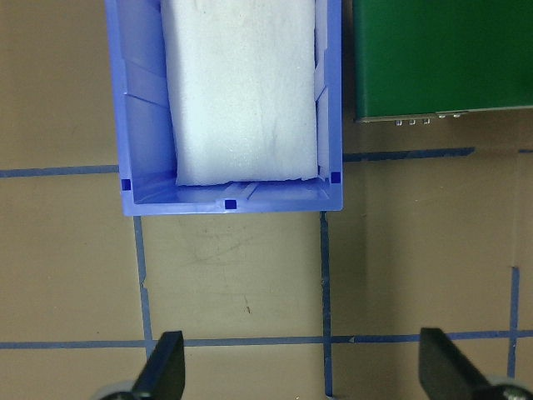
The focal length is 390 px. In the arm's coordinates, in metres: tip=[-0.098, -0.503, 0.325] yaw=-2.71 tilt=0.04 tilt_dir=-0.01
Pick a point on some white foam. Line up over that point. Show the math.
White foam: pixel (241, 54)
Spot straight below the gripper: (290, 221)
Offset right in the picture ~ -0.052 m
Offset up in the picture ~ 0.196 m
Picture right, in the arm's axes = (cos(yaw), sin(yaw)) = (cos(-2.71), sin(-2.71)) = (-0.908, -0.418)
Picture up, in the arm's axes = (-sin(yaw), cos(yaw)) = (0.418, -0.908)
Move = offset right * picture right + offset up * picture up = -0.052 * (-0.908, -0.418) + 0.196 * (0.418, -0.908) = (0.129, -0.156) m
New position = tip + move = (-0.098, -0.503) + (0.129, -0.156) = (0.031, -0.659) m
Length of the move = sqrt(0.129**2 + (-0.156)**2) = 0.202 m
Lined up before moving (within 0.02 m)? 0.202 >= 0.02, so no
